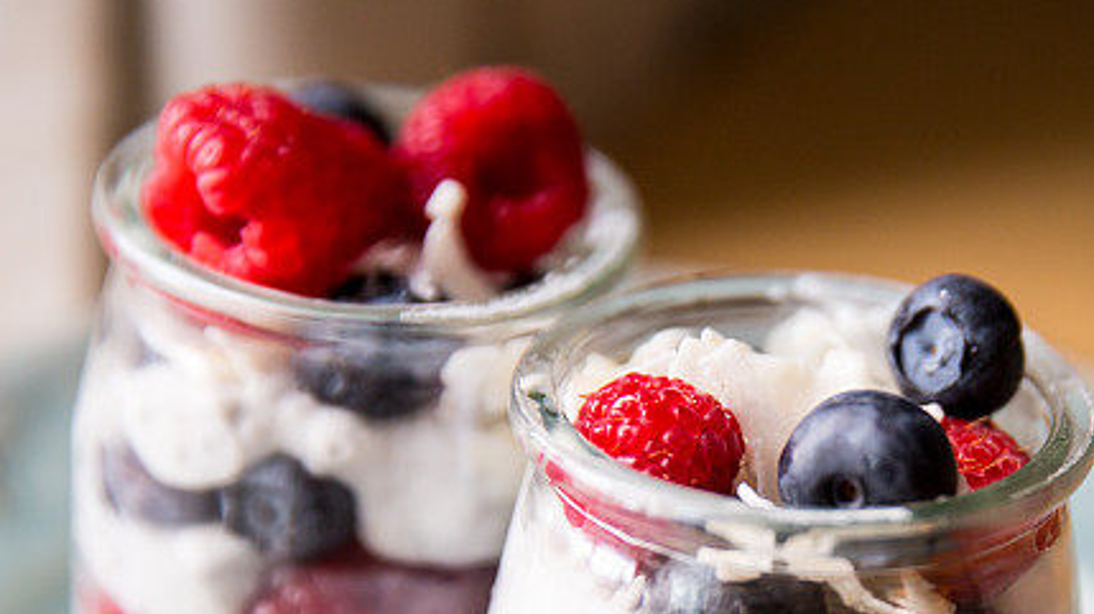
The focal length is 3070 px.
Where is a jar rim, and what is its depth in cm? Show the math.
Location: (786, 521)
Opposite edges: (516, 378), (1092, 459)
Size in pixels = √((1092 − 516)² + (459 − 378)²) = 582 px
Physical size ≈ 6.3 cm
Distance = focal length × physical size / size in pixels = 3070 × 6.3 / 582 = 33.2 cm
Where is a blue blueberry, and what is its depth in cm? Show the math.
Location: (865, 454)
Opposite edges: (781, 459), (952, 449)
Size in pixels = √((952 − 781)² + (459 − 449)²) = 171 px
Physical size ≈ 1.8 cm
Distance = focal length × physical size / size in pixels = 3070 × 1.8 / 171 = 32.3 cm
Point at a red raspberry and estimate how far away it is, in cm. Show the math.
Location: (269, 187)
Opposite edges: (156, 154), (399, 228)
Size in pixels = √((399 − 156)² + (228 − 154)²) = 254 px
Physical size ≈ 2.9 cm
Distance = focal length × physical size / size in pixels = 3070 × 2.9 / 254 = 35.1 cm
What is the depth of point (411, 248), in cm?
36.6
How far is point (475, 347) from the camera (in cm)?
35.6
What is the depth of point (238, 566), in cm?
36.1
